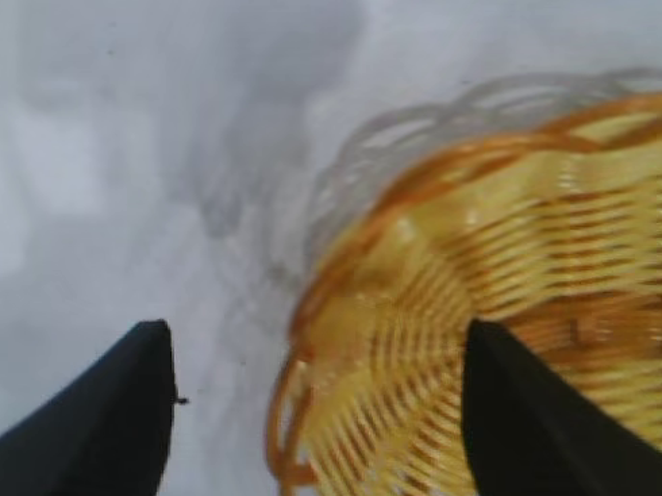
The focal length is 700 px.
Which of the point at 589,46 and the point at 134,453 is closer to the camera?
the point at 134,453

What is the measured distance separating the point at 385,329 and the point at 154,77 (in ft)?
0.26

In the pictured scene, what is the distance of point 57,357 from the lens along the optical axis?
0.589ft

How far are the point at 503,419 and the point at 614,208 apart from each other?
0.197 feet

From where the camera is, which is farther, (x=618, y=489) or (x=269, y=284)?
(x=269, y=284)

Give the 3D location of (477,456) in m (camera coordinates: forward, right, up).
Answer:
(0.117, 0.024, -0.034)

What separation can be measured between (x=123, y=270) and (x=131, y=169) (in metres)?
0.03

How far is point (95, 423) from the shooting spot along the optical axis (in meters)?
0.09

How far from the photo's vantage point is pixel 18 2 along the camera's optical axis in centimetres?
15.4

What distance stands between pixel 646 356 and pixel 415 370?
51 mm

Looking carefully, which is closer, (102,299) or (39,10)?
(39,10)

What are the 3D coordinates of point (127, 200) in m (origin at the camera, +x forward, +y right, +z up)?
(0.169, -0.050, 0.012)

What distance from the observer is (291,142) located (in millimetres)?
162

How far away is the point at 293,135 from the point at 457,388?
0.07 metres

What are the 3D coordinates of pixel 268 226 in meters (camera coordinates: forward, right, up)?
(0.168, -0.015, 0.005)

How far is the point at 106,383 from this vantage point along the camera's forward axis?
0.320ft

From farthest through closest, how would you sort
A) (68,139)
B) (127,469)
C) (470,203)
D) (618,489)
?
(68,139)
(470,203)
(127,469)
(618,489)

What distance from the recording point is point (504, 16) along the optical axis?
145 millimetres

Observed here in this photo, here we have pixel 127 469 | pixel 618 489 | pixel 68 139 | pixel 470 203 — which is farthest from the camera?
pixel 68 139

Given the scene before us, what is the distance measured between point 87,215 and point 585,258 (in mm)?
115

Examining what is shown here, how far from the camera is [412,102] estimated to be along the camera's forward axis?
0.15 m

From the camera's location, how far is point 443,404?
0.16 m

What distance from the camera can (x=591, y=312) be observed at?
15.3 cm
